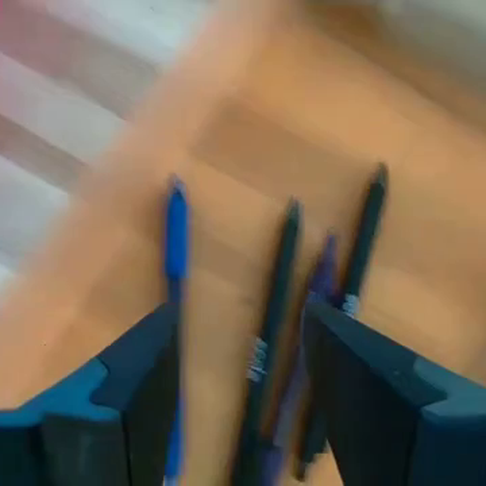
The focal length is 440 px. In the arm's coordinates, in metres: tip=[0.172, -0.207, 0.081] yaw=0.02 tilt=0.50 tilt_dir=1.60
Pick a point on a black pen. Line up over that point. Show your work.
Black pen: pixel (312, 439)
Spot straight below the gripper: (229, 313)
Gap right in the picture ≈ 0.037 m
Gap up in the picture ≈ -0.056 m
Picture right, in the arm's axes = (cos(yaw), sin(yaw)) = (cos(0.02), sin(0.02)) = (1.000, 0.020)
Picture up, in the arm's axes = (-sin(yaw), cos(yaw)) = (-0.020, 1.000)
Move = gap right × picture right + gap up × picture up = 0.037 × (1.000, 0.020) + (-0.056) × (-0.020, 1.000) = (0.038, -0.055) m
Target = tip + move = (0.172, -0.207) + (0.038, -0.055) = (0.210, -0.262) m
Distance to move = √(0.038² + (-0.055)²) = 0.067 m
Lined up before moving (within 0.02 m)? 0.067 ≥ 0.02, so no
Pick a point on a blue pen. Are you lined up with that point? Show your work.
Blue pen: pixel (177, 204)
Spot straight below the gripper: (229, 313)
Gap right in the picture ≈ -0.024 m
Gap up in the picture ≈ 0.049 m
Picture right, in the arm's axes = (cos(yaw), sin(yaw)) = (cos(0.02), sin(0.02)) = (1.000, 0.020)
Picture up, in the arm's axes = (-sin(yaw), cos(yaw)) = (-0.020, 1.000)
Move = gap right × picture right + gap up × picture up = -0.024 × (1.000, 0.020) + 0.049 × (-0.020, 1.000) = (-0.025, 0.049) m
Target = tip + move = (0.172, -0.207) + (-0.025, 0.049) = (0.147, -0.158) m
Distance to move = √((-0.025)² + 0.049²) = 0.055 m
Lined up (within 0.02 m)? 0.055 ≥ 0.02, so no
